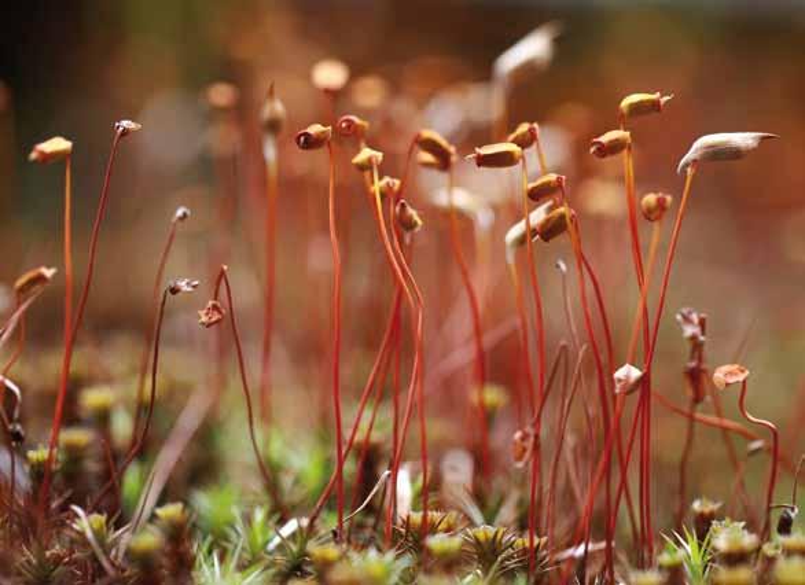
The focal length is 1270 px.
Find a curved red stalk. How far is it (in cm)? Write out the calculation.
Pixel: (541, 371)
Endpoints: (525, 161), (533, 569)
Apparent size = sqrt((533 - 525)^2 + (569 - 161)^2) = 408 px
True size: about 3.9 cm
Depth = focal length * true size / apparent size = 1270 * 3.9 / 408 = 12.1 cm
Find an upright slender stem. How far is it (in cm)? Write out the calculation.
Pixel: (76, 333)
Endpoints: (40, 525), (117, 129)
Apparent size = sqrt((117 - 40)^2 + (525 - 129)^2) = 403 px
True size: about 3.9 cm
Depth = focal length * true size / apparent size = 1270 * 3.9 / 403 = 12.3 cm
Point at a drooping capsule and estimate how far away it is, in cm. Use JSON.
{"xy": [723, 147], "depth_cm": 11.9}
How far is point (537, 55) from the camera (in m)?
0.151
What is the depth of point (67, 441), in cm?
14.4
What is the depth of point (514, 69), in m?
0.154
